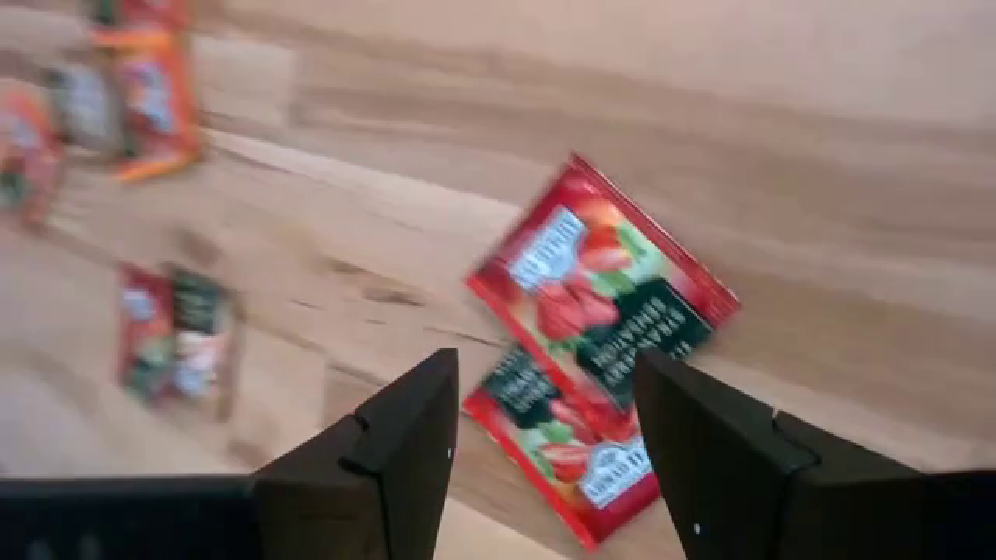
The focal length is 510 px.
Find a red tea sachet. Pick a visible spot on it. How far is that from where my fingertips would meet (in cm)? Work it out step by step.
Where the fingertips would meet: at (556, 366), depth ~ 10.9 cm
Red tea sachet: at (579, 453), depth ~ 18.7 cm
Forward = object depth - fingertip depth = 18.7 - 10.9 = 7.8 cm
Right of the fingertips ~ 1.6 cm
Down from the fingertips ~ 4.6 cm
Distance = sqrt(forward**2 + right**2 + down**2) = sqrt(7.8**2 + 1.6**2 + 4.6**2) = 9.2 cm
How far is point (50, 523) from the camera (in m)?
0.034
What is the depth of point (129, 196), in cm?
29.0
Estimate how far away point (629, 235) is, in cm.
17.0
